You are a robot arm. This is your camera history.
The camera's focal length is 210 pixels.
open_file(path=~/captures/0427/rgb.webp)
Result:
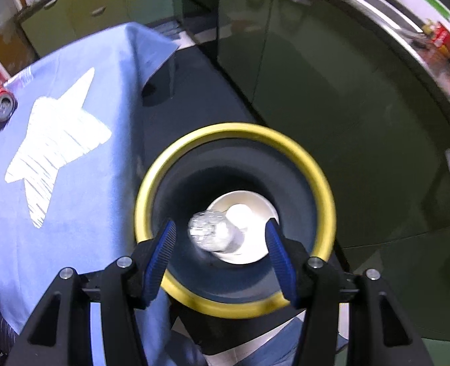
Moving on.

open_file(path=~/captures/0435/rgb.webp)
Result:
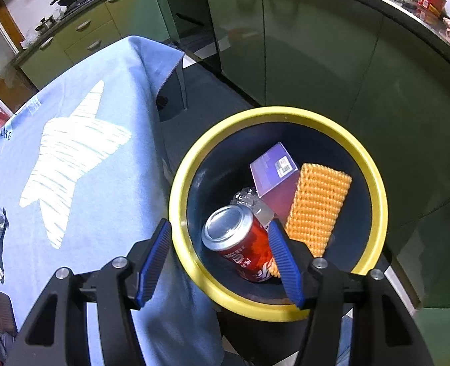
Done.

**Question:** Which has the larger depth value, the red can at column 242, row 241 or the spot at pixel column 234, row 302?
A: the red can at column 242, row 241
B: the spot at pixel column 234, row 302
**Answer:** A: the red can at column 242, row 241

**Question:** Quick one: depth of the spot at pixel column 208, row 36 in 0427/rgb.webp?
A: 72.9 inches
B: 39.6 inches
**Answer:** B: 39.6 inches

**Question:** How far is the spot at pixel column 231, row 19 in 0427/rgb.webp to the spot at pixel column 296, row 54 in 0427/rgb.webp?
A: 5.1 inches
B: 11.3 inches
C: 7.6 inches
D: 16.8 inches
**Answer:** D: 16.8 inches

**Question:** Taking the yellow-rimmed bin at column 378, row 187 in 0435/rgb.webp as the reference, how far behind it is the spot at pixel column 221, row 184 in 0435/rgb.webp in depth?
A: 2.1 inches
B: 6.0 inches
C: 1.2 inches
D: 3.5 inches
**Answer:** D: 3.5 inches

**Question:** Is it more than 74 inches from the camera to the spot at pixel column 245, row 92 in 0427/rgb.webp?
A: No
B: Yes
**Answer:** A: No

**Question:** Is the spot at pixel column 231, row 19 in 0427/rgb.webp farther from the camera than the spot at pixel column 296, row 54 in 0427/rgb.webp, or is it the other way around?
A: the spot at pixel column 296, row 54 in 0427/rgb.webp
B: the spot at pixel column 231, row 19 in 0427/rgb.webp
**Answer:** B: the spot at pixel column 231, row 19 in 0427/rgb.webp

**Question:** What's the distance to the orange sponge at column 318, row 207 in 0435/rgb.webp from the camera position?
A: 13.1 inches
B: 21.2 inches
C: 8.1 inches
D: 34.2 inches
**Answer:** C: 8.1 inches

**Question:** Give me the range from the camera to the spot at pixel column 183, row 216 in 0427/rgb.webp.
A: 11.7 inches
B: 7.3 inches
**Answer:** A: 11.7 inches

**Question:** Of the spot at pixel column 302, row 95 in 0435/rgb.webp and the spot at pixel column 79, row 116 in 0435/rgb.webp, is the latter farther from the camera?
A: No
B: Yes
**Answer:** A: No

